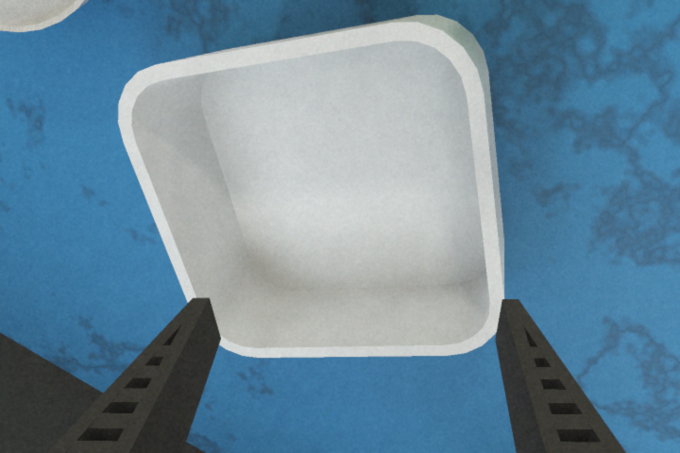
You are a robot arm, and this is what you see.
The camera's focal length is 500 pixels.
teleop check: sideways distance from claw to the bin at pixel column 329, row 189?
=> 3.7 cm to the left
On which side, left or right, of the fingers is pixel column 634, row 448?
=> right
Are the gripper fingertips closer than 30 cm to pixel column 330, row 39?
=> yep
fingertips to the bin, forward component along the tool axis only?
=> about 20.2 cm
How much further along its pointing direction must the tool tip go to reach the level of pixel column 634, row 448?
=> about 12.7 cm
